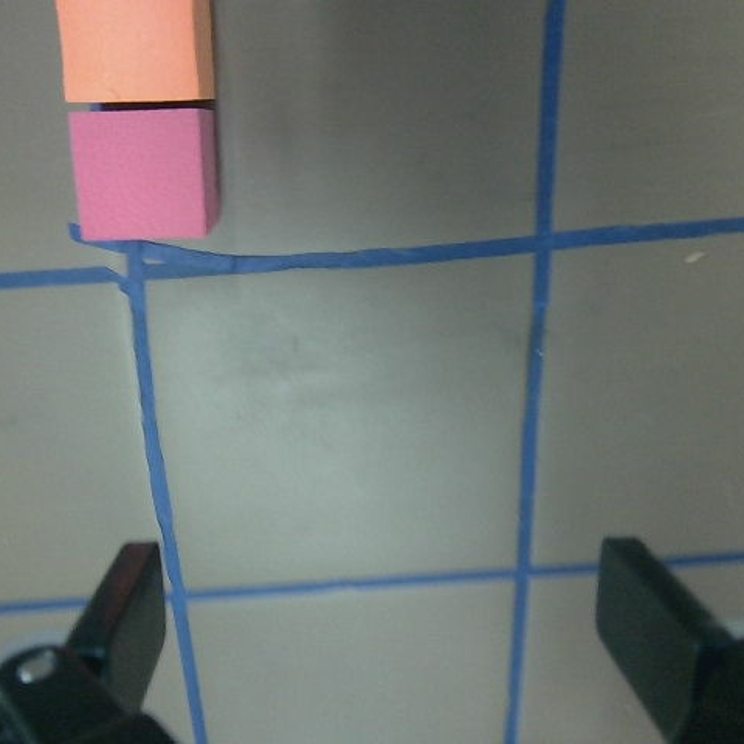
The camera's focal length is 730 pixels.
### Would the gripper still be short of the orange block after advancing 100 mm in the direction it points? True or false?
True

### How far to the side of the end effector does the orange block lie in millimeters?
Left by 102 mm

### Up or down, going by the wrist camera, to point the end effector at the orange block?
Up

